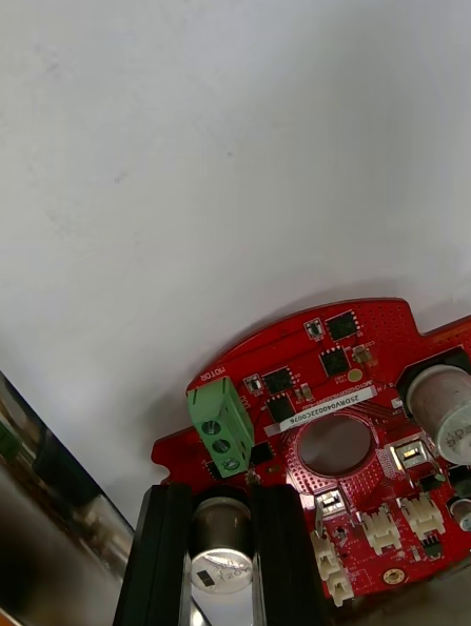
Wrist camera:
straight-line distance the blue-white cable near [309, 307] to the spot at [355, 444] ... No blue-white cable in view.
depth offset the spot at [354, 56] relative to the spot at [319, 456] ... -1.1 in.
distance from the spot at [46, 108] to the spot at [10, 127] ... 0.3 in.
